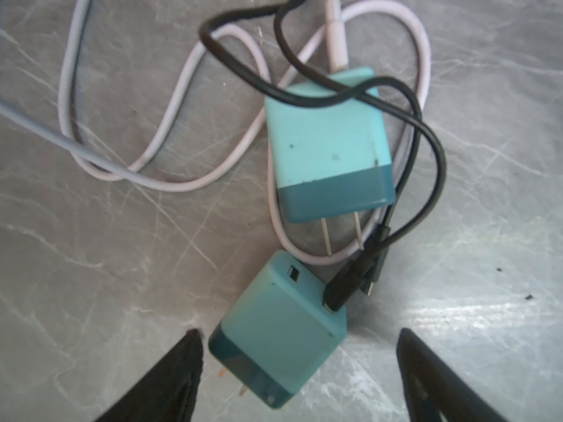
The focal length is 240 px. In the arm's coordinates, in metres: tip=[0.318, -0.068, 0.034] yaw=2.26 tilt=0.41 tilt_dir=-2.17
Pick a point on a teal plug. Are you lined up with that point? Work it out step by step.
Teal plug: pixel (282, 340)
Spot straight below the gripper: (302, 341)
Offset right in the image ≈ -0.007 m
Offset up in the image ≈ 0.004 m
Image right, in the arm's axes = (cos(yaw), sin(yaw)) = (cos(2.26), sin(2.26)) = (-0.636, 0.772)
Image up, in the arm's axes = (-sin(yaw), cos(yaw)) = (-0.772, -0.636)
Move = offset right * image right + offset up * image up = -0.007 * (-0.636, 0.772) + 0.004 * (-0.772, -0.636) = (0.001, -0.008) m
New position = tip + move = (0.318, -0.068) + (0.001, -0.008) = (0.319, -0.076) m
Distance to move = sqrt(0.001^2 + (-0.008)^2) = 0.008 m
Lined up (within 0.02 m)? 0.008 < 0.02, so yes
